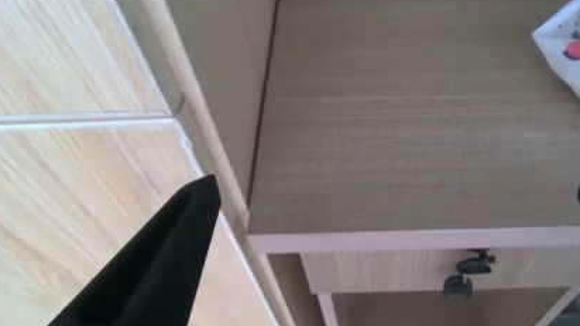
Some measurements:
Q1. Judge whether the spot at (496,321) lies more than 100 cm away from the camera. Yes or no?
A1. no

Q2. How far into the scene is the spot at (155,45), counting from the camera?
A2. 23.2 cm

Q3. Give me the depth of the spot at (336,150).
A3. 37.0 cm

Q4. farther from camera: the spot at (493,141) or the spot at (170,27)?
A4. the spot at (493,141)

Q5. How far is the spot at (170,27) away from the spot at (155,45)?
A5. 1.1 cm

